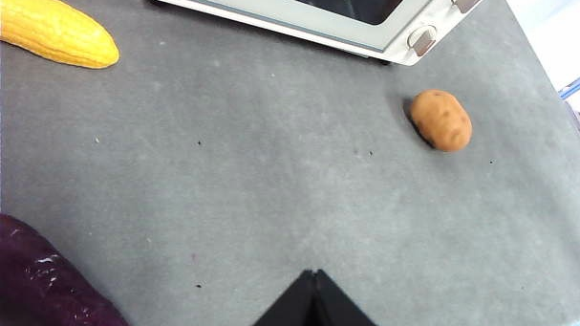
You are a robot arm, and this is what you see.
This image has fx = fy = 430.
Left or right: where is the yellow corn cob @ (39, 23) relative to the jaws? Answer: left
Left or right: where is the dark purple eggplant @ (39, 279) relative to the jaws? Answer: left
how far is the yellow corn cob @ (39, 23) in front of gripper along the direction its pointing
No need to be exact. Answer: 0.25 m
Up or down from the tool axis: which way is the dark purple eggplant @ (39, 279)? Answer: down
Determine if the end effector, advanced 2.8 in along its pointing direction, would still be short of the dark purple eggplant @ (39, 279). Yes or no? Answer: yes
